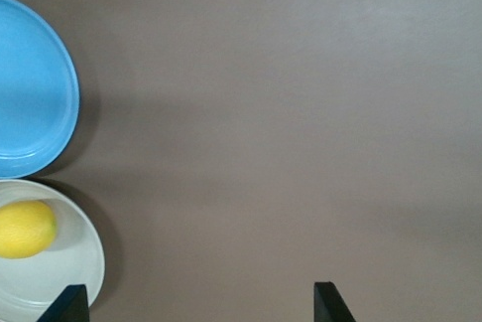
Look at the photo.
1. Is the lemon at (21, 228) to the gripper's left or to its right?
left
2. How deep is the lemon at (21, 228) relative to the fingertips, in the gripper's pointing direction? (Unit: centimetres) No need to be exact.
24 centimetres
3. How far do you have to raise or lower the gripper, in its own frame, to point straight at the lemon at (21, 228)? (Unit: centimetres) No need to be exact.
down by 5 centimetres
